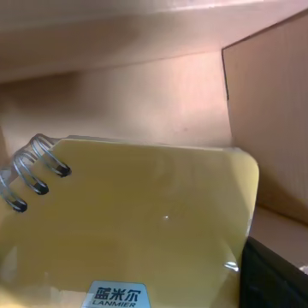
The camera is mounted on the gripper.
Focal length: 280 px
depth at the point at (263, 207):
23.6 centimeters
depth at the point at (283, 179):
21.0 centimeters
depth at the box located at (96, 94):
20.6 centimeters
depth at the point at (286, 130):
19.6 centimeters
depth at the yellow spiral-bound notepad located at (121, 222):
8.3 centimeters
